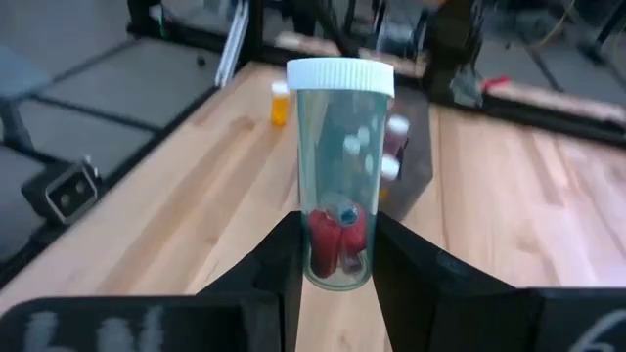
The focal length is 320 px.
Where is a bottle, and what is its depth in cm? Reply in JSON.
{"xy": [279, 86], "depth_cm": 45.0}
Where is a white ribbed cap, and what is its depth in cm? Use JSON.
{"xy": [348, 73], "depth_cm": 7.7}
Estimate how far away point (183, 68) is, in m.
2.37
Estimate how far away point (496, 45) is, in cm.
346.8
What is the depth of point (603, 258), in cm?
36.3
